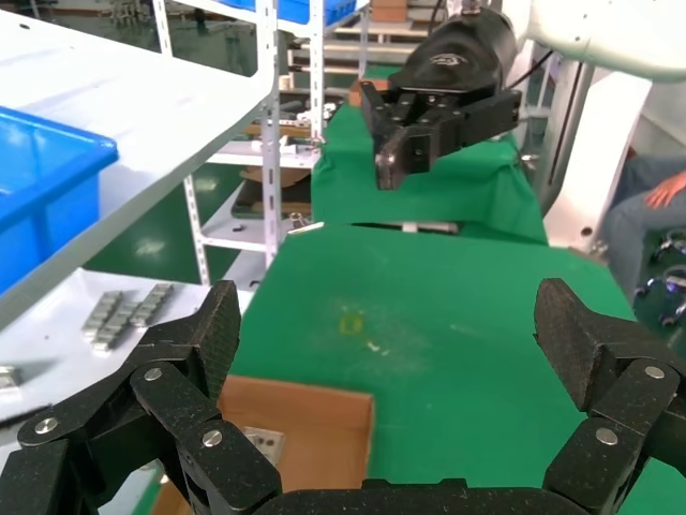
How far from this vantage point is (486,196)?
1333mm

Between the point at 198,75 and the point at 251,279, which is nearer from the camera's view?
the point at 198,75

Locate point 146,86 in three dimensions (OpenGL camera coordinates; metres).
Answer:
(-0.255, 0.222, -0.612)

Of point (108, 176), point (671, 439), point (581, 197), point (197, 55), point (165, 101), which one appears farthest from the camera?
point (197, 55)

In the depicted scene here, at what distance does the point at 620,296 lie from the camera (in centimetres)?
74.2

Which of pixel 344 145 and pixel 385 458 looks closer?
pixel 385 458

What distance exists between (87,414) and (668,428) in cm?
12.0

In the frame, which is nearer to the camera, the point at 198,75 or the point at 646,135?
the point at 198,75

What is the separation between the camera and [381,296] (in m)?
0.726

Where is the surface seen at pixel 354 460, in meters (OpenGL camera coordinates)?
(0.012, -0.215, -0.488)

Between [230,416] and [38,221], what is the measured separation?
1.058 ft

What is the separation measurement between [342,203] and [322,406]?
0.913 m

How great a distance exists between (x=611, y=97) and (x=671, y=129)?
1946 mm

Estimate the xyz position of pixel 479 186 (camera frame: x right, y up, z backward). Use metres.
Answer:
(0.391, 0.204, -1.326)

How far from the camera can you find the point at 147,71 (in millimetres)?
665

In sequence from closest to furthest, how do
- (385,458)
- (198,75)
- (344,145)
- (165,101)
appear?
(385,458), (165,101), (198,75), (344,145)

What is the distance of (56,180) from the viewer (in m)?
0.299

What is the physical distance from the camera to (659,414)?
87 mm

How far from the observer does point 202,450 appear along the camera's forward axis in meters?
0.082

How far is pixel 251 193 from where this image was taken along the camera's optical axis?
2.059 m

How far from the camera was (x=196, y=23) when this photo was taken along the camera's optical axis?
437.2 centimetres

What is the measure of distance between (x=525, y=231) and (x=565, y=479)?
1.244 m

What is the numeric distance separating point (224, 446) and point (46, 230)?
27.9 centimetres
